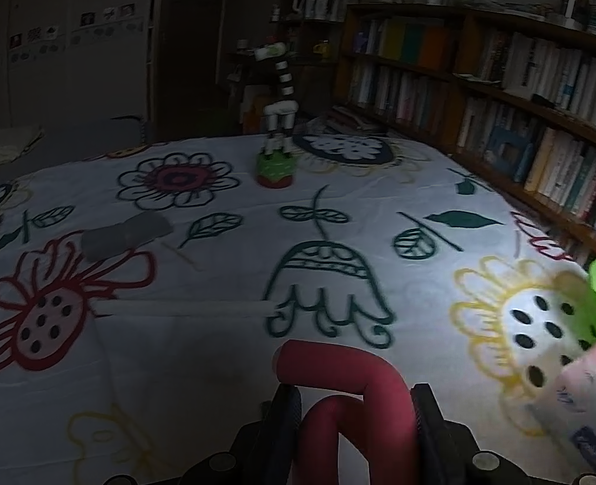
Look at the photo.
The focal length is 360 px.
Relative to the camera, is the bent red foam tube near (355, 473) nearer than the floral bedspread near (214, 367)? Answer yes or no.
Yes

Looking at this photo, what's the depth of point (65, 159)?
Roughly 146.7 centimetres from the viewpoint.

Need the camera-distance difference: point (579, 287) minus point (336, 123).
I'd say -143.3 centimetres.

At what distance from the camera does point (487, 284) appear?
About 29.5 centimetres.

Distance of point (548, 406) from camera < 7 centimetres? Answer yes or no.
No

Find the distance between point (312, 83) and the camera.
Close to 182.7 centimetres.

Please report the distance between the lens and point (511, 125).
It's 94.8 centimetres away.

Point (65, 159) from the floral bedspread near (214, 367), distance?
Around 173.9 centimetres.

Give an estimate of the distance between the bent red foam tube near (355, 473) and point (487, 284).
I get 21.6 centimetres.

